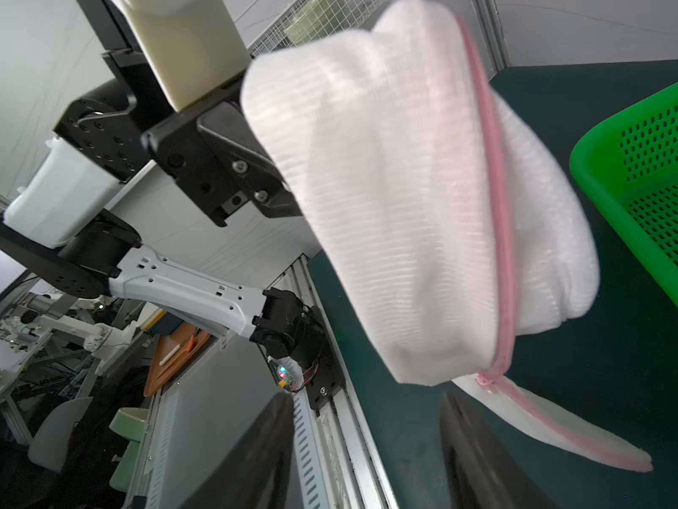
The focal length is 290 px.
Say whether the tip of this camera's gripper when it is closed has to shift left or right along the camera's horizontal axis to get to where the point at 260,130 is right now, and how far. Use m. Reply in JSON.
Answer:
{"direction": "left", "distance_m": 0.029}

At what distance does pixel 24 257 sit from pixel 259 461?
1.496ft

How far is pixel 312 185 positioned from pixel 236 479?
0.217ft

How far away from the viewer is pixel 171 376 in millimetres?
848

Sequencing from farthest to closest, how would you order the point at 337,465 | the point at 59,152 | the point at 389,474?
the point at 337,465 → the point at 389,474 → the point at 59,152

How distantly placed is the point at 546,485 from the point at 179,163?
0.394m

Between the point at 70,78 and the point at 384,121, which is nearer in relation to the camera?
the point at 384,121

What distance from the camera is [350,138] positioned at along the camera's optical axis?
0.072 metres

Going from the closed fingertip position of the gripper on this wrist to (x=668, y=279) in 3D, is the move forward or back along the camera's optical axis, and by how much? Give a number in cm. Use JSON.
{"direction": "forward", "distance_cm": 11.3}

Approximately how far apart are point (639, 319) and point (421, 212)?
37.0 cm

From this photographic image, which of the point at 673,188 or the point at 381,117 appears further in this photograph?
the point at 673,188

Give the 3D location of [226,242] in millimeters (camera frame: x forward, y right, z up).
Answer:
(745, -279, 30)

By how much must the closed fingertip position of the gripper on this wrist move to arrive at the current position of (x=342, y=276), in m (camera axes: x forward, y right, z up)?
(-0.004, -0.007, 0.042)

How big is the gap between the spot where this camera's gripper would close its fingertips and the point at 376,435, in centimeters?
35.3

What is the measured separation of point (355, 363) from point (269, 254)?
409mm

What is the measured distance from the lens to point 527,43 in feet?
2.007

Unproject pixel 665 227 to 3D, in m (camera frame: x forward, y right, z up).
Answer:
(0.301, 0.382, 0.029)

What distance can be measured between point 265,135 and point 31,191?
0.393 m

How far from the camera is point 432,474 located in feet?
1.076

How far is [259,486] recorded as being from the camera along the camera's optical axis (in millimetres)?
75

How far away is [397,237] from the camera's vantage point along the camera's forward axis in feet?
0.269

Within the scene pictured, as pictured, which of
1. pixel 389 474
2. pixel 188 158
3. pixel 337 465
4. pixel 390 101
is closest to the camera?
pixel 390 101

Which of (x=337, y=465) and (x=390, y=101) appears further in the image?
(x=337, y=465)

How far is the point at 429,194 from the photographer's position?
75mm

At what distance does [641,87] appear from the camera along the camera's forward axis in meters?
0.431

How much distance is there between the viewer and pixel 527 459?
0.920ft

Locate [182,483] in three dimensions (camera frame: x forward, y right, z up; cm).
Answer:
(58.5, -29.8, -40.8)
